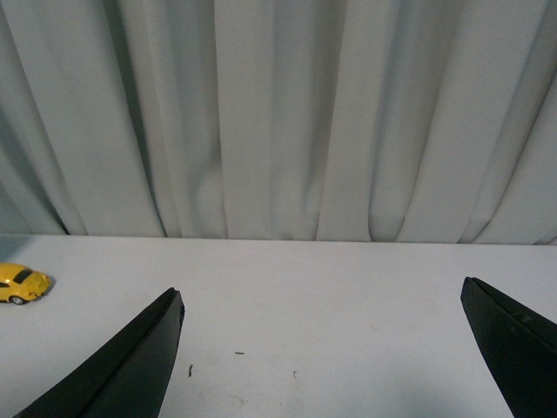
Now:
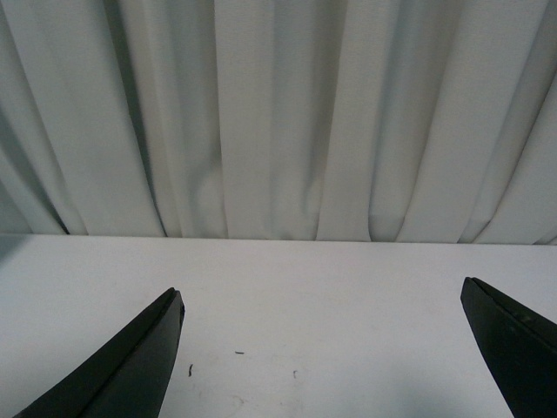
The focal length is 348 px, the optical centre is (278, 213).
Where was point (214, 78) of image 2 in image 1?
[214, 79]
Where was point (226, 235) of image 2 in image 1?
[226, 235]
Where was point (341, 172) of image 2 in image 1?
[341, 173]
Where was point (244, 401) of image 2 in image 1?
[243, 402]
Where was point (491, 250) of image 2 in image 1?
[491, 250]
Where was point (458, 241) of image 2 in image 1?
[458, 241]
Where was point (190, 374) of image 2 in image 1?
[190, 375]
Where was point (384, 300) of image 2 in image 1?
[384, 300]
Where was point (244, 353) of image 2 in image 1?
[243, 353]
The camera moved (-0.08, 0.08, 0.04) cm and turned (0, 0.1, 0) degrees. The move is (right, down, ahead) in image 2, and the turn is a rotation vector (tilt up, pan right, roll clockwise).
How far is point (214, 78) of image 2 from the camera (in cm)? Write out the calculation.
Match in image 1: (214, 79)
Lens distortion: small
Corrected for the turn = (214, 79) rotated by (0, -0.1, 0) degrees = (213, 79)
Parallax in x = 213 - 214 = -1 px, too small to triangulate
Depth by eye ~ 42.1 cm
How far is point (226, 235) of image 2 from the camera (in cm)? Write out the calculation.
Match in image 1: (226, 235)
Lens distortion: small
Corrected for the turn = (226, 235) rotated by (0, -0.1, 0) degrees = (225, 235)
Parallax in x = 225 - 226 = -1 px, too small to triangulate
Depth by eye ~ 57.0 cm
